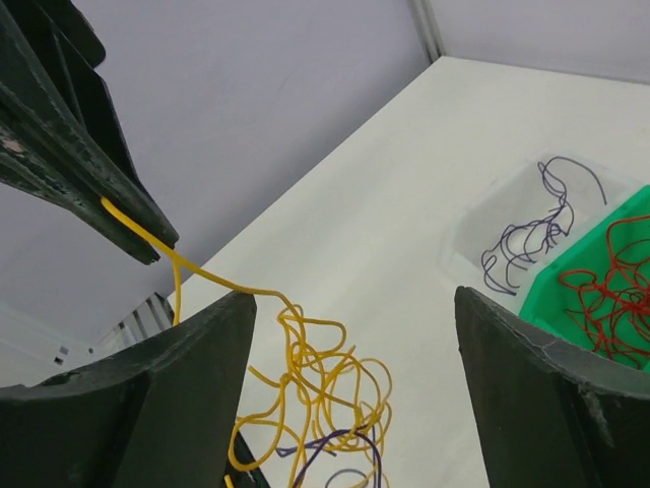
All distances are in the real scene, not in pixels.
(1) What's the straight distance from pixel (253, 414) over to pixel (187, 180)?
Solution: About 40.8 cm, straight-line.
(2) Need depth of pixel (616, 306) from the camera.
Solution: Approximately 40.5 cm.
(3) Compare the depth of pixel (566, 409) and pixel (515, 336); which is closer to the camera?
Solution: Pixel (566, 409), it seems.
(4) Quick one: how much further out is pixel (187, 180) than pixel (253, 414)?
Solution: 22.0 cm more distance.
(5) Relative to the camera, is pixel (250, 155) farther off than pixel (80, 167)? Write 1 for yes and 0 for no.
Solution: 1
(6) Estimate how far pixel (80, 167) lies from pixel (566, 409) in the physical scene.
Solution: Approximately 12.7 cm.
